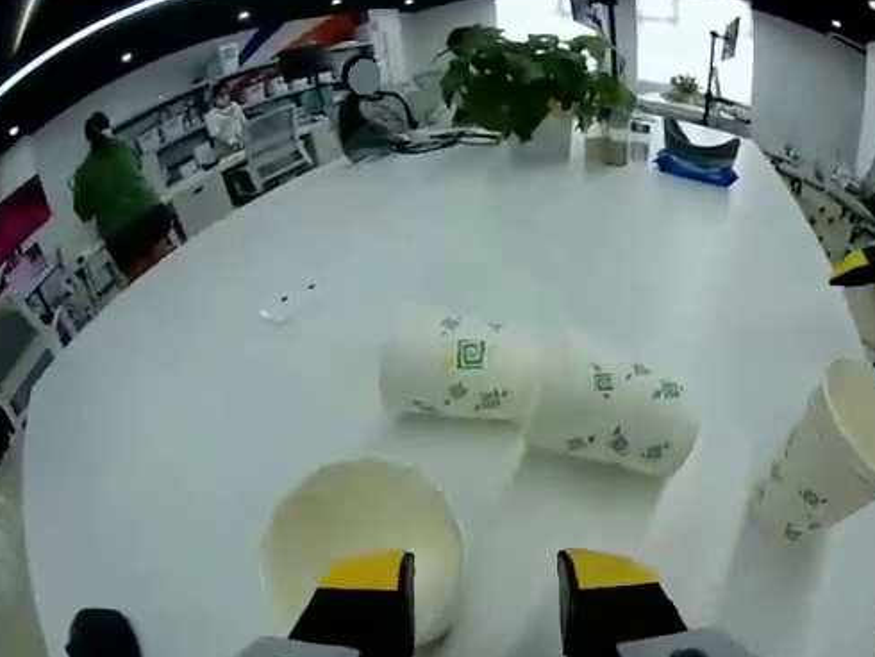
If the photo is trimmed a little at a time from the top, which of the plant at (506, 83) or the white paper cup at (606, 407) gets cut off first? the plant
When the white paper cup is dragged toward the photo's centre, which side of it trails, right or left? right
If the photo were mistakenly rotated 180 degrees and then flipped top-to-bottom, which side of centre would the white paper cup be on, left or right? left
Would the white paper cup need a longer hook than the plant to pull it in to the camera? no
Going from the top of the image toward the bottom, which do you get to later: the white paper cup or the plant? the white paper cup
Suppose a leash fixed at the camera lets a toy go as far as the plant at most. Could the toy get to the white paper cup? yes
